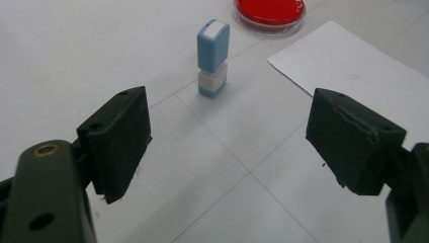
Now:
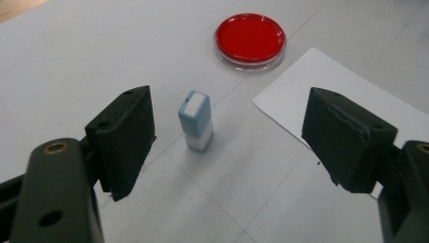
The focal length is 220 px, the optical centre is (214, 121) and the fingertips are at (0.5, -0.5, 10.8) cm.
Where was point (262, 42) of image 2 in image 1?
[281, 7]
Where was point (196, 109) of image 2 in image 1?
[216, 32]
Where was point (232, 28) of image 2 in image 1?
out of view
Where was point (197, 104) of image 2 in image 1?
[217, 30]
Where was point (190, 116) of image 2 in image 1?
[209, 39]
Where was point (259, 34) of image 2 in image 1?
[279, 0]
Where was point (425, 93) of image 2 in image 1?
out of view
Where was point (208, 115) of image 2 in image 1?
[225, 52]
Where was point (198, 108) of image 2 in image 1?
[218, 32]
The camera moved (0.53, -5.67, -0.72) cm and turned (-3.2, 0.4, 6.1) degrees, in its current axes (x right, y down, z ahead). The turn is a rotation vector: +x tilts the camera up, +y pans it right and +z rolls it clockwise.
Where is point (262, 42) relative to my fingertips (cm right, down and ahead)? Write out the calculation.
In image 1: (281, 7)
Lens distortion: small
With the camera's turn undone = (281, 7) rotated by (3.2, -0.4, -6.1) degrees = (268, -15)
Disparity in y = -15 − 42 = -57 px
Pixels from centre = -15 − 121 = -136 px
Depth = (focal length × move down − pixels from centre × move ahead) / disparity = (220 × (-5.67) − (-136) × (-0.72)) / (-57) = (-1247.4 − 97.92) / (-57) = -1345.32 / (-57) = 23.6 cm
Right of the camera = (x − centre x) × depth / focal length = (262 − 214) × 23.6 / 220 = 5.1 cm
Down from the camera = (y − centre y) × depth / focal length = (42 − 121) × 23.6 / 220 = -8.5 cm
Offset = (right, down, depth) − fingertips = (5.1, -8.5, 23.6) − (0.5, -0.5, 10.8) = (4.6, -8.0, 12.8) cm
If I closed now, would that point be between the fingertips? no
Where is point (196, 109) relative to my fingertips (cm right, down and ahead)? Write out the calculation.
In image 1: (216, 32)
Lens distortion: small
With the camera's turn undone = (216, 32) rotated by (3.2, -0.4, -6.1) degrees = (204, 18)
Disparity in y = 18 − 109 = -91 px
Pixels from centre = 18 − 121 = -103 px
Depth = (focal length × move down − pixels from centre × move ahead) / disparity = (220 × (-5.67) − (-103) × (-0.72)) / (-91) = (-1247.4 − 74.16) / (-91) = -1321.56 / (-91) = 14.5 cm
Right of the camera = (x − centre x) × depth / focal length = (196 − 214) × 14.5 / 220 = -1.2 cm
Down from the camera = (y − centre y) × depth / focal length = (109 − 121) × 14.5 / 220 = -0.8 cm
Offset = (right, down, depth) − fingertips = (-1.2, -0.8, 14.5) − (0.5, -0.5, 10.8) = (-1.7, -0.3, 3.7) cm
If I closed now, would that point be between the fingertips? no
